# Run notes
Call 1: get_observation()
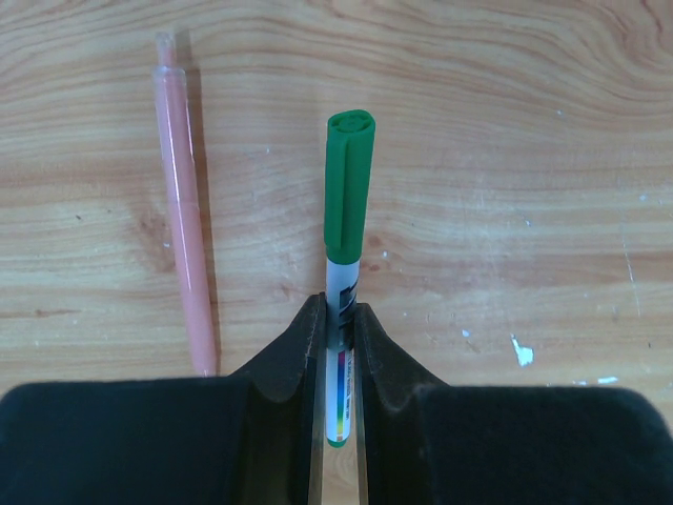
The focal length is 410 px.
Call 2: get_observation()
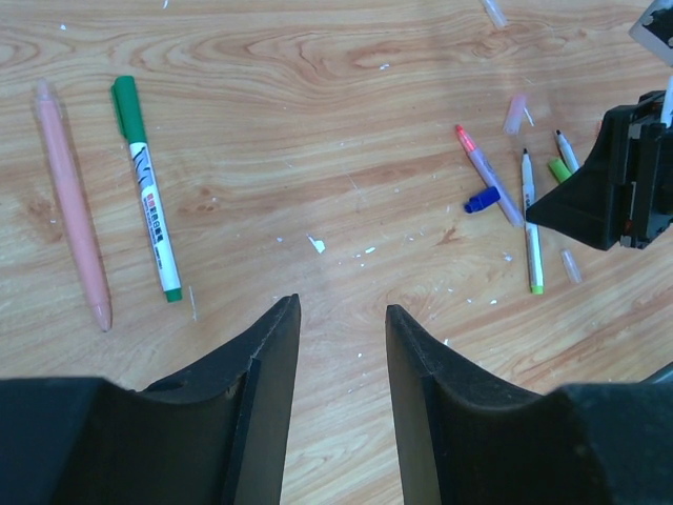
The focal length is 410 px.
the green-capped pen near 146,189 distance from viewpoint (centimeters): 24.9
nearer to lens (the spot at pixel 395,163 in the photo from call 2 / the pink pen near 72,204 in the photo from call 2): pink pen near 72,204 in the photo from call 2
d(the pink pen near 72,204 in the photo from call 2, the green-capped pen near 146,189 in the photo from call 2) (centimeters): 4.0
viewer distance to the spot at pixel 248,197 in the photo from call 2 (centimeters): 28.2
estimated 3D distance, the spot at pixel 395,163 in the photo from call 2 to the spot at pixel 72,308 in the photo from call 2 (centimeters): 24.4
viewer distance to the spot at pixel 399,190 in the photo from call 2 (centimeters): 32.9
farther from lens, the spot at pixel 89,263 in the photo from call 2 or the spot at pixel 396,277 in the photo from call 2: spot at pixel 396,277 in the photo from call 2
